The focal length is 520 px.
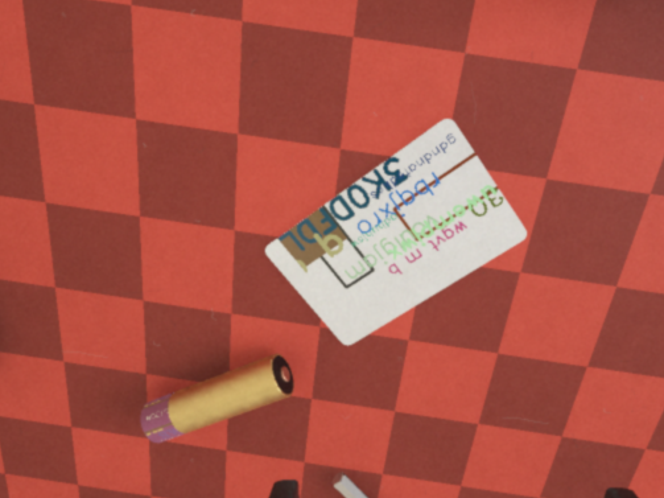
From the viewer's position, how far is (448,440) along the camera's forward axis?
0.230 m

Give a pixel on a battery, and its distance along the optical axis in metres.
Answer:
(218, 398), 0.214 metres

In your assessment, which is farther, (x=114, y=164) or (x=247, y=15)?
(x=114, y=164)

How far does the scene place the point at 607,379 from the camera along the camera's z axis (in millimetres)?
209

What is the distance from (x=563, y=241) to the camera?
0.189 meters

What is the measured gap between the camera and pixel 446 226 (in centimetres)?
19.2

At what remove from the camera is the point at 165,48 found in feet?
0.595

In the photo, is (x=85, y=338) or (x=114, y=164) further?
(x=85, y=338)

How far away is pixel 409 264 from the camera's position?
0.199 m

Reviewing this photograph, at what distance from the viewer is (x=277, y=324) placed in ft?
0.713

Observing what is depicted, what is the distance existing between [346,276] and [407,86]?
7.4 cm

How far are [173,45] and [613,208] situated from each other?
16.4cm

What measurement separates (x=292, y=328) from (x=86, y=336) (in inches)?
3.56

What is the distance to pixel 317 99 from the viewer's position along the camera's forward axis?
181 mm

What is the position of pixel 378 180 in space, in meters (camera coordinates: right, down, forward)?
(0.017, -0.025, 0.189)

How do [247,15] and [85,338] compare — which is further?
[85,338]

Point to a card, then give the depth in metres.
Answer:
(398, 234), 0.195 metres

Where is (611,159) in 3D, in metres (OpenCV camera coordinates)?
(0.097, -0.031, 0.176)

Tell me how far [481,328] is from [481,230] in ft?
0.139
